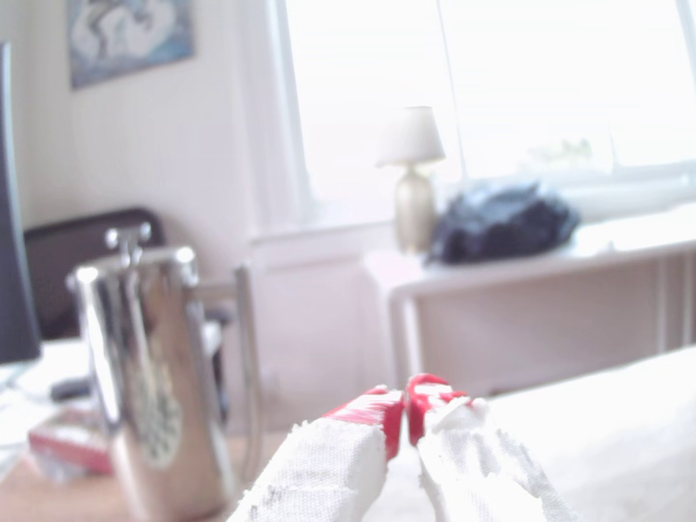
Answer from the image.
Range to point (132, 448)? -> around 38 centimeters
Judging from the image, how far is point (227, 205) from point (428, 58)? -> around 80 centimeters
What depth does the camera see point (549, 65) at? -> around 186 centimeters
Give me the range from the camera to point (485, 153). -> around 191 centimeters
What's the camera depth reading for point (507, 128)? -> around 190 centimeters
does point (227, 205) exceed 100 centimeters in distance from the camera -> yes
